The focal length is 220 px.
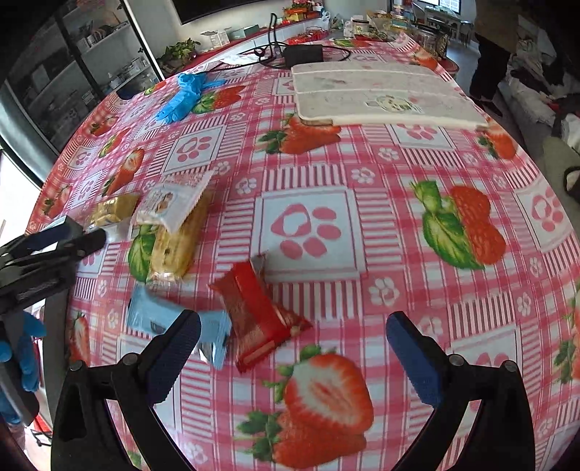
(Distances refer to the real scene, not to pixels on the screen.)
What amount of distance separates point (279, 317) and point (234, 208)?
0.327 ft

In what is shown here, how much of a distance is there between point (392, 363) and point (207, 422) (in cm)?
12.6

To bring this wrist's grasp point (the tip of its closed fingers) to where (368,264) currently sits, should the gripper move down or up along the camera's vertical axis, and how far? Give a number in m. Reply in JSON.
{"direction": "up", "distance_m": 0.026}

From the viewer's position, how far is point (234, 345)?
0.129m

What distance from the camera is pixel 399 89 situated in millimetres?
208

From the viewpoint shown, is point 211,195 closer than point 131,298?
No

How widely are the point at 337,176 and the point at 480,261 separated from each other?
133 mm

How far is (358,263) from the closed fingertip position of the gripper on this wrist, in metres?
0.050

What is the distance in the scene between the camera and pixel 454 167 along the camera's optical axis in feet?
0.524

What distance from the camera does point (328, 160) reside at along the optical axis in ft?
0.590

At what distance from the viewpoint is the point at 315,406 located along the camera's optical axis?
10.7 centimetres

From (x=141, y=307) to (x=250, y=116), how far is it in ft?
0.757

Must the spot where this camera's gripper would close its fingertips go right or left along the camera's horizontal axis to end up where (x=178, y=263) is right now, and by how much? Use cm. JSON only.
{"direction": "left", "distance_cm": 8.3}

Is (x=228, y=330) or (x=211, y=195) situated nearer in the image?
(x=228, y=330)

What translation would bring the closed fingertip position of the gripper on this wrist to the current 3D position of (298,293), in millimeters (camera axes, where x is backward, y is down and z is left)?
(-8, -8, -3)

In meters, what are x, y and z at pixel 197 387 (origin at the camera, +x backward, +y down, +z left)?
(-0.119, 0.094, 0.064)

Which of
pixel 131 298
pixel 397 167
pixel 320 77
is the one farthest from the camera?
pixel 320 77

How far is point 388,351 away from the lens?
114 mm

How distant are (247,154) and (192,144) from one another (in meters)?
0.086

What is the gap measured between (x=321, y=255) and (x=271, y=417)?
11.0 cm

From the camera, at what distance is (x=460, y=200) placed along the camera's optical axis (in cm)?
14.5

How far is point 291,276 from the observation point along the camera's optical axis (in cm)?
14.3

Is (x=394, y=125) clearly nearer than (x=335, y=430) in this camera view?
No

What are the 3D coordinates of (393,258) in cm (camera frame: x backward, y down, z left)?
(-13.7, 0.7, -6.7)

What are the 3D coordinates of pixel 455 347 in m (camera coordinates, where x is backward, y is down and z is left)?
(-0.105, 0.064, -0.105)

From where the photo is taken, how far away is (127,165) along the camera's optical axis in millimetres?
242

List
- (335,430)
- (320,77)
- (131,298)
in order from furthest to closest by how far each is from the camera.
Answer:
(320,77) > (131,298) > (335,430)
